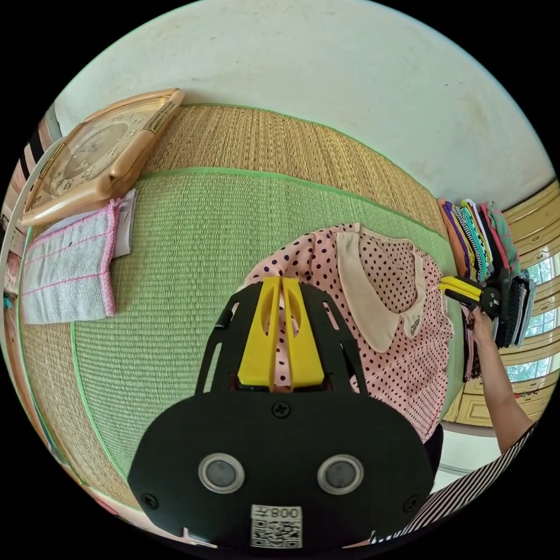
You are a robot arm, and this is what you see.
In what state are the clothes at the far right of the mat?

Folded and stacked.

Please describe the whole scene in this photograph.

A pink garment with dark polka dots and a pale collar lies on a green woven mat, with a black and yellow gripper in the foreground. A person's arm reaches in from the right with a second yellow-jawed gripper, near stacks of folded clothes. A wood-coloured framed object and a pale cloth with pink edging are on the left, and a pale wall stands behind.

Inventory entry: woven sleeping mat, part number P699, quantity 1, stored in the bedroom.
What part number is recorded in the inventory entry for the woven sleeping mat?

The recorded part number is P699.

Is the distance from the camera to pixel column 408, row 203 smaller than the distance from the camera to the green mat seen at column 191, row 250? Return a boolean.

False

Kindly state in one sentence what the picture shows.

The picture shows a wide-angle view of two yellow-jawed grippers near a polka-dot garment spread on a woven mat.

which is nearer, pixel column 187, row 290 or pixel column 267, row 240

Pixel column 187, row 290

